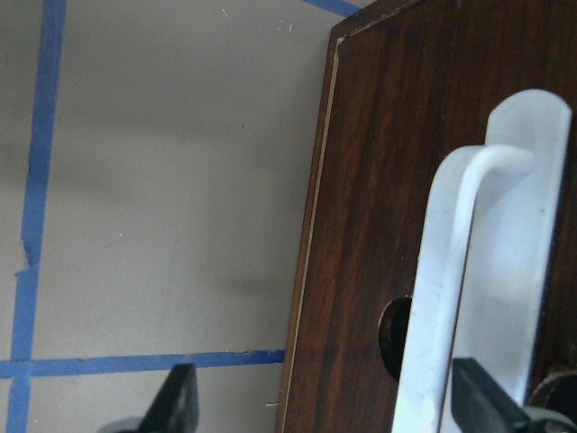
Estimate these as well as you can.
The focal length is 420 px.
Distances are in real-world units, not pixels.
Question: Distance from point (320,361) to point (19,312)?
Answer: 17.1 cm

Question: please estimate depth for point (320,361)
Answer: 25.5 cm

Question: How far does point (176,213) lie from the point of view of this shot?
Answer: 25.3 cm

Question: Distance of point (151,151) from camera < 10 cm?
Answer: No

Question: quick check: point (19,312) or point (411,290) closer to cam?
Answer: Point (411,290)

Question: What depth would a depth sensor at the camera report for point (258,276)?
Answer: 28.1 cm

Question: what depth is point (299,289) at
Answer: 28.6 cm

